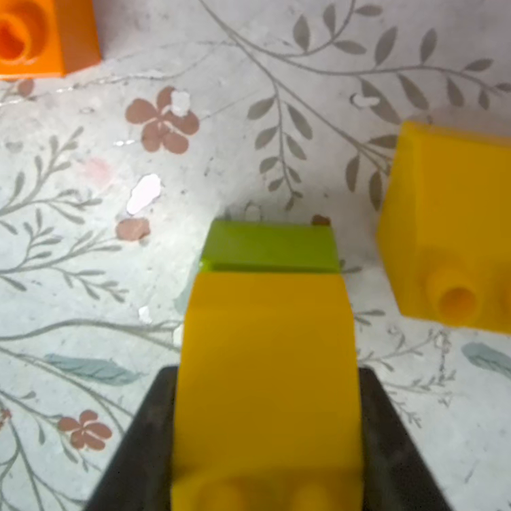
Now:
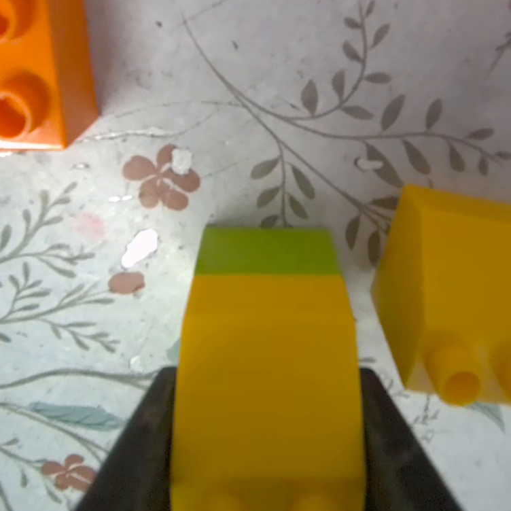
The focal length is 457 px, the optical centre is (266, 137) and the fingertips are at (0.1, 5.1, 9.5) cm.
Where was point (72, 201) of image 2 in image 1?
[79, 146]
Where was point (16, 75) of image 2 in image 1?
[16, 2]
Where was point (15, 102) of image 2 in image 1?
[15, 26]
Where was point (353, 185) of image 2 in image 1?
[350, 124]
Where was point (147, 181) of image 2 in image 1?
[149, 124]
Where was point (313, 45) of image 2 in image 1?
out of view
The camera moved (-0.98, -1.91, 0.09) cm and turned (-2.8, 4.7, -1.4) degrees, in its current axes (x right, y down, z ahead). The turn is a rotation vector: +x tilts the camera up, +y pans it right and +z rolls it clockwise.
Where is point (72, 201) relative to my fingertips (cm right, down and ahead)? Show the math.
Same point in image 1: (79, 146)
Lens distortion: small
Corrected for the turn = (79, 146) rotated by (2.8, -4.7, 1.4) degrees = (34, 118)
Shift in y = 118 - 201 = -83 px
Pixels from centre = 118 - 137 = -19 px
Depth = (focal length * move down - pixels from centre * move ahead) / shift = (457 * (-1.91) - (-19) * 0.09) / (-83) = (-872.87 - (-1.71)) / (-83) = -871.16 / (-83) = 10.5 cm
Right of the camera = (x - centre x) * depth / focal length = (72 - 266) * 10.5 / 457 = -4.5 cm
Down from the camera = (y - centre y) * depth / focal length = (201 - 137) * 10.5 / 457 = 1.5 cm
From the fingertips = (right, down, depth) - fingertips = (-4.5, 1.5, 10.5) - (0.1, 5.1, 9.5) = (-4.6, -3.6, 1.0) cm
If I closed now, would that point be between the fingertips? no
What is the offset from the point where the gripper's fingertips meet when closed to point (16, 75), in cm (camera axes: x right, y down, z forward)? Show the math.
Same point in image 1: (16, 2)
Lens distortion: small
Corrected for the turn = (16, 2) rotated by (2.8, -4.7, 1.4) degrees = (-36, -37)
Shift in y = -37 - 75 = -112 px
Pixels from centre = -37 - 137 = -174 px
Depth = (focal length * move down - pixels from centre * move ahead) / shift = (457 * (-1.91) - (-174) * 0.09) / (-112) = (-872.87 - (-15.66)) / (-112) = -857.21 / (-112) = 7.7 cm
Right of the camera = (x - centre x) * depth / focal length = (16 - 266) * 7.7 / 457 = -4.2 cm
Down from the camera = (y - centre y) * depth / focal length = (75 - 137) * 7.7 / 457 = -1.0 cm
From the fingertips = (right, down, depth) - fingertips = (-4.2, -1.0, 7.7) - (0.1, 5.1, 9.5) = (-4.3, -6.1, -1.8) cm
If I closed now, would that point be between the fingertips? no
